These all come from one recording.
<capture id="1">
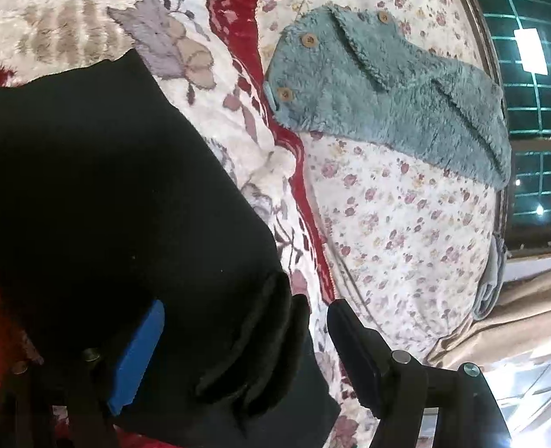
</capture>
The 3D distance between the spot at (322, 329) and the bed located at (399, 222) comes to 32.6 centimetres.
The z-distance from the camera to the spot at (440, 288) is 70.8 centimetres.
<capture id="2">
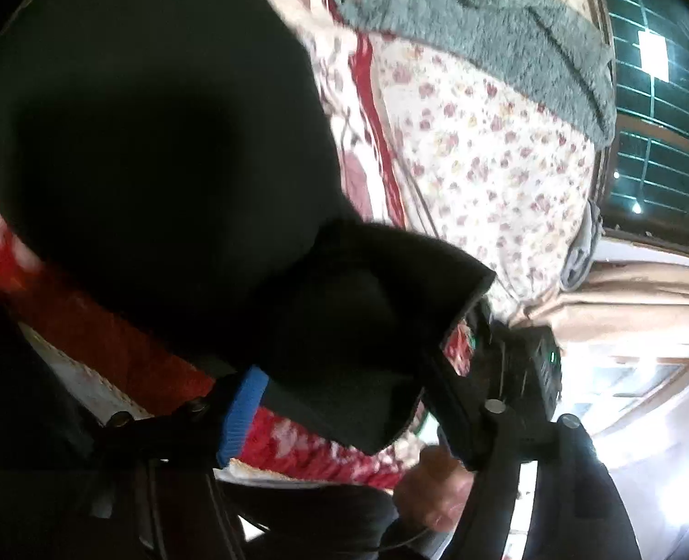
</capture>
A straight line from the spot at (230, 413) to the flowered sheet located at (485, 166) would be 62.1 centimetres long.
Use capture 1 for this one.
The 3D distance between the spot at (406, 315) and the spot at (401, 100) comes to 64.3 centimetres.
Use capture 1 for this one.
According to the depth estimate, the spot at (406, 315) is 76.6 centimetres from the camera.
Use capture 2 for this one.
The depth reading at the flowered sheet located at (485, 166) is 51.5 centimetres.
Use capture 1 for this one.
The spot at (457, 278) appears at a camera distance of 68.6 centimetres.
